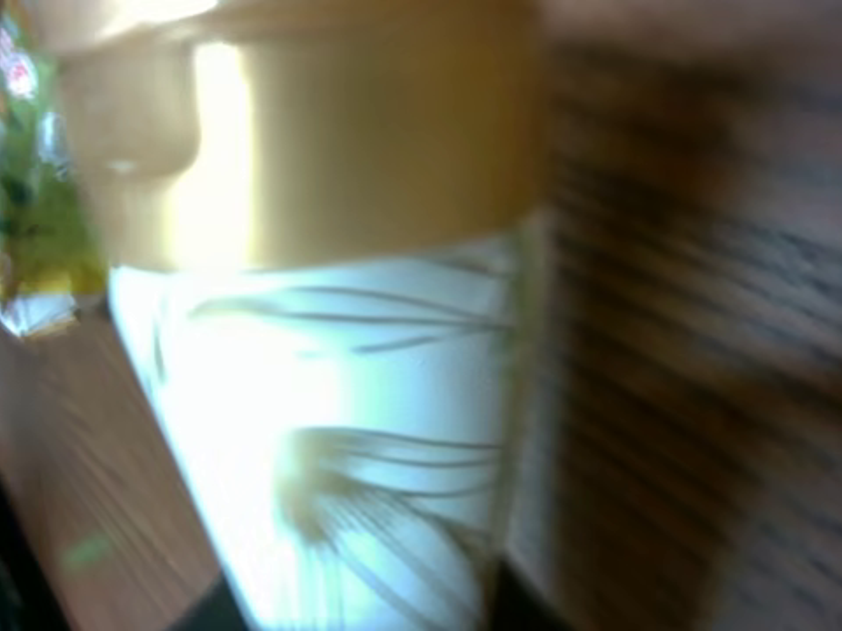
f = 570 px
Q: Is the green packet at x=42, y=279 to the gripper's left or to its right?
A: left
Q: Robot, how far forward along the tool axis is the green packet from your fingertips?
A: 14.8 cm
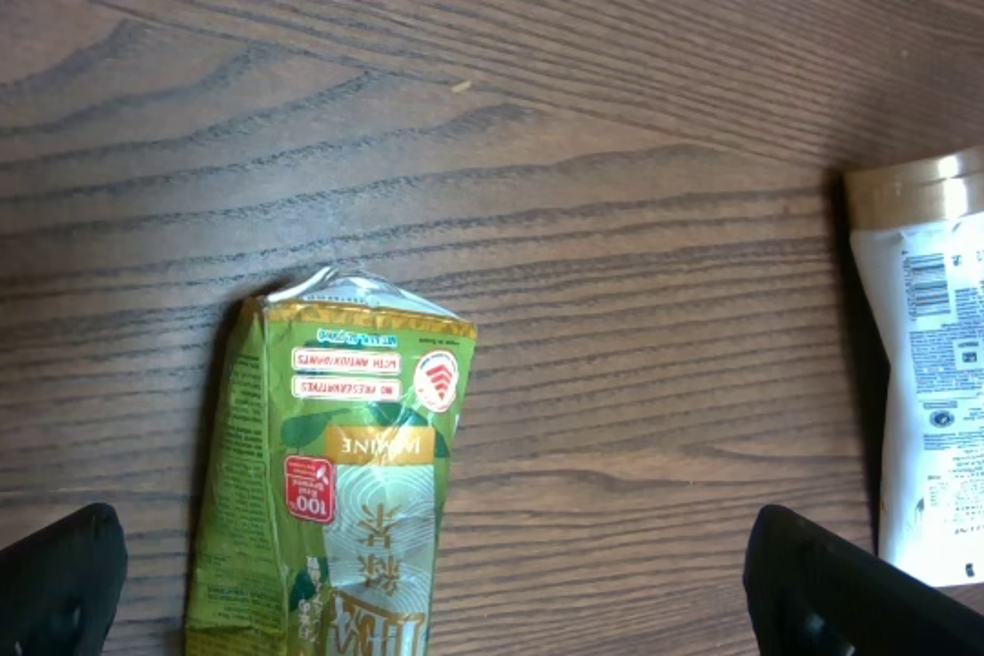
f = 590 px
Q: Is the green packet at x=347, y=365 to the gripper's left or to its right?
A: left
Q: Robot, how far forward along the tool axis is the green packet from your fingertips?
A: 4.3 cm
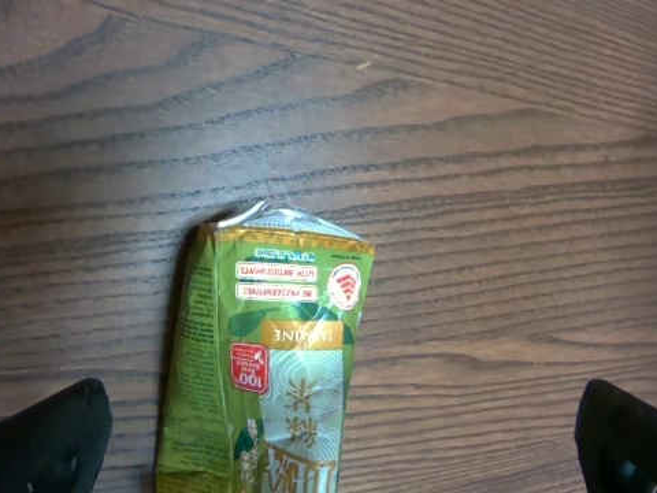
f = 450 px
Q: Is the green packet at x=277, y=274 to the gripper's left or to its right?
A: left
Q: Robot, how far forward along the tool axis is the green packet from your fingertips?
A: 4.3 cm
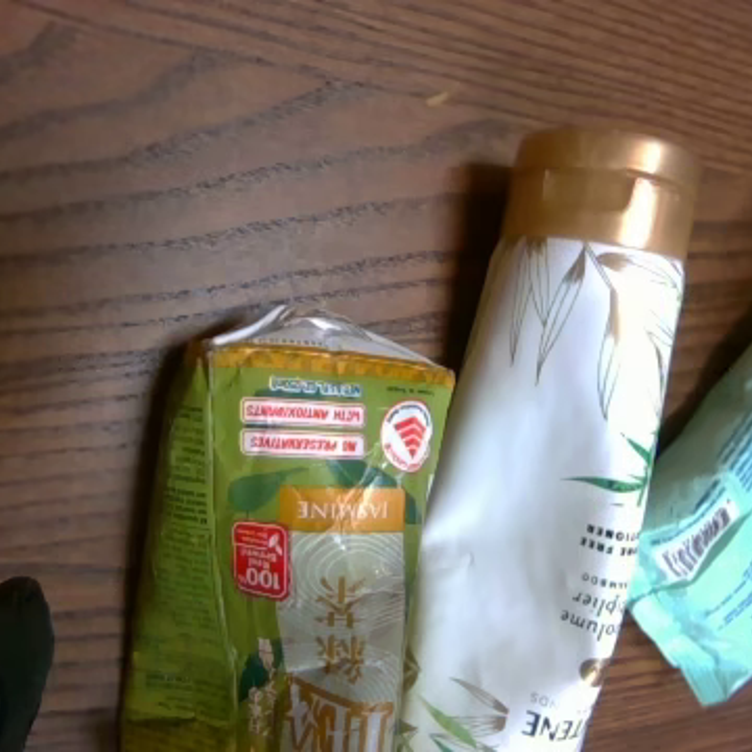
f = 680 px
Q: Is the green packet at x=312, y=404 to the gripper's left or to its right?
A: left
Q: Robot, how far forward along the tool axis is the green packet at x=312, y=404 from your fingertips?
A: 4.5 cm
